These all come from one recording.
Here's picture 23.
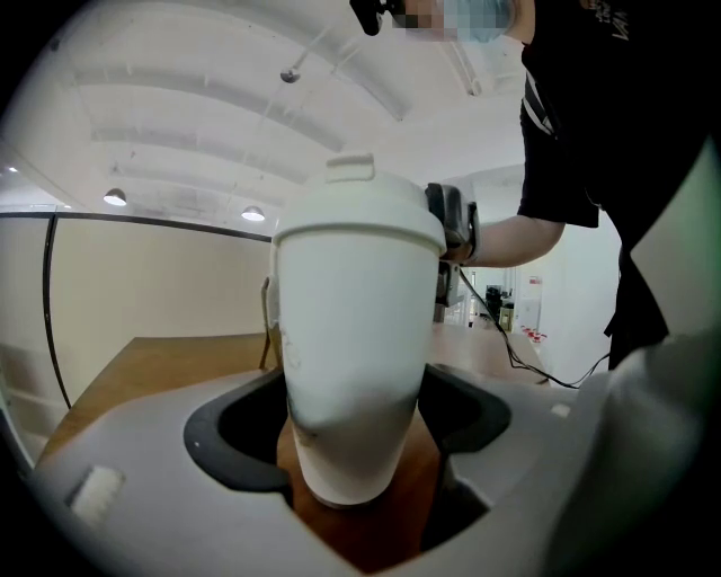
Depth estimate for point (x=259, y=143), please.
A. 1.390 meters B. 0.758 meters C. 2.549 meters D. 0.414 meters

C

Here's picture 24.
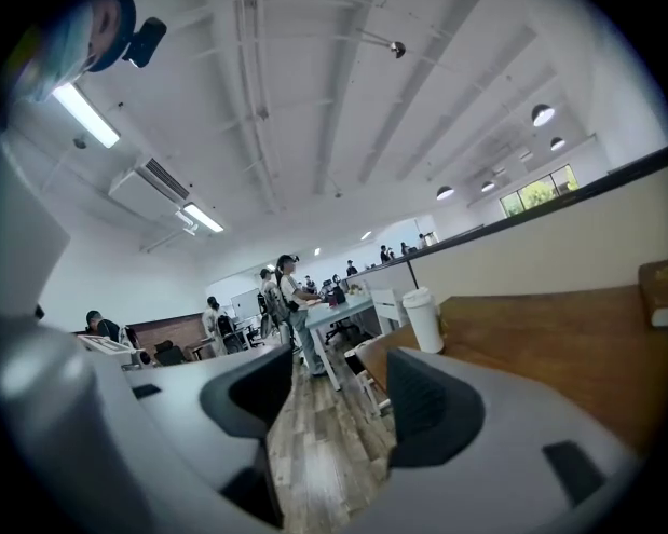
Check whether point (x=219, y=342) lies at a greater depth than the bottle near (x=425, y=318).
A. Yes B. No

A

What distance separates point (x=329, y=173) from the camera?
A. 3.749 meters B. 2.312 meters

A

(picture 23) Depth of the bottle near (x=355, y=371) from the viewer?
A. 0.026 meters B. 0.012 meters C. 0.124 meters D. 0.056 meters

D

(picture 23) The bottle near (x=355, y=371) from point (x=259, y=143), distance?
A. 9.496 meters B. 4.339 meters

B

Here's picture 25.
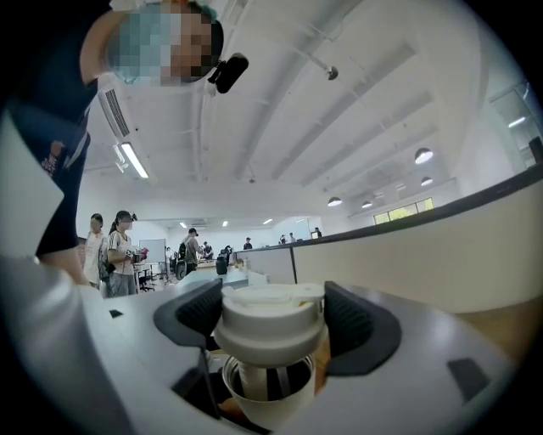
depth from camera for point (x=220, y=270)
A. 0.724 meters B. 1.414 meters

B

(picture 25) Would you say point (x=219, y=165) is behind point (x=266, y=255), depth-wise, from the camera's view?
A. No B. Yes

B

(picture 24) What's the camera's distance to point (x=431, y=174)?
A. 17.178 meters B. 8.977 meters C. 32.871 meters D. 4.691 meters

D

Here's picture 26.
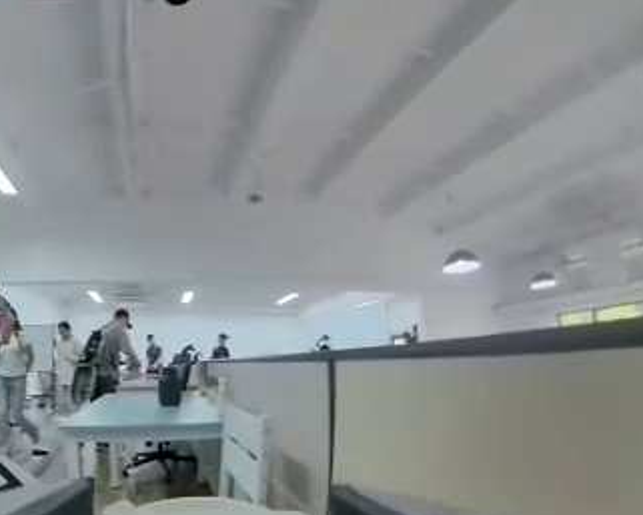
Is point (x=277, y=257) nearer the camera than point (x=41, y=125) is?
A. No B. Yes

A

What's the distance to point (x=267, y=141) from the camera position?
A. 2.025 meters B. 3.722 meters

B

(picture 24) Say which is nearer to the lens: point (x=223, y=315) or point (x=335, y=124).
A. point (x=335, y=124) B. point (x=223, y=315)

A

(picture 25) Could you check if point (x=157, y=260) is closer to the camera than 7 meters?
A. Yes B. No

A

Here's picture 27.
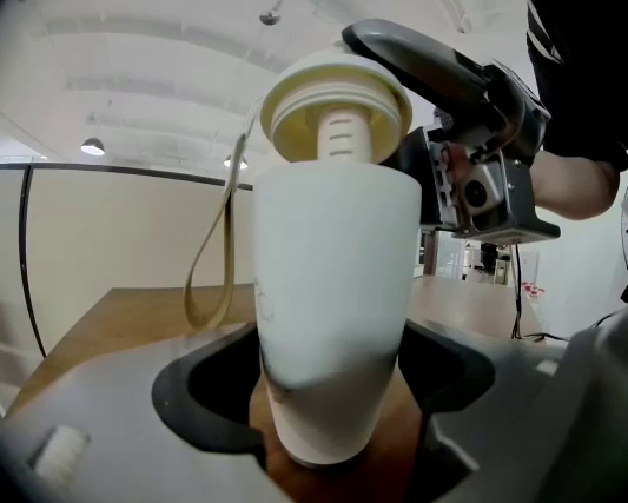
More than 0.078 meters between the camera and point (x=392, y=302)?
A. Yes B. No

B

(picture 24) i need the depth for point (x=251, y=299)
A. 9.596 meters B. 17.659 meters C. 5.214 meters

C

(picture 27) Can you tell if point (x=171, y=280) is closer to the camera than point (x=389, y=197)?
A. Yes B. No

B

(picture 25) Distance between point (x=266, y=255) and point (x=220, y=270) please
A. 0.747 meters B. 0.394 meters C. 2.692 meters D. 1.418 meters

A

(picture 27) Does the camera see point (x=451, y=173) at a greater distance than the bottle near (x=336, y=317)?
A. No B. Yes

B

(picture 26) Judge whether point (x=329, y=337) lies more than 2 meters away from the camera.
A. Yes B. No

A

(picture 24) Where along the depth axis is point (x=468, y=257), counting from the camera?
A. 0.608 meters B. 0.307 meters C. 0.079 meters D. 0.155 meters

A

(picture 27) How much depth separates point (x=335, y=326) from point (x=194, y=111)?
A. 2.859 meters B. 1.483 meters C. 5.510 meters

A

